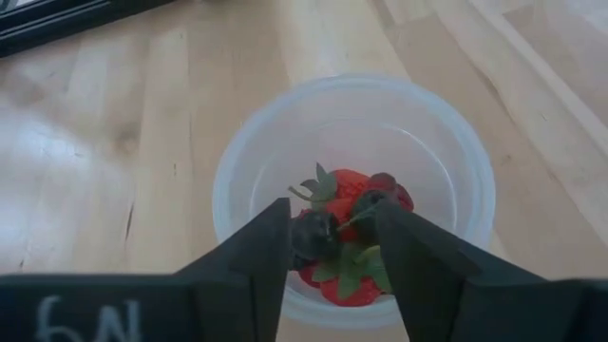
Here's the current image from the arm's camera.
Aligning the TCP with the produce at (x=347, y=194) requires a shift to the right.
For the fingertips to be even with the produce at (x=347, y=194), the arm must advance 5.0 centimeters.
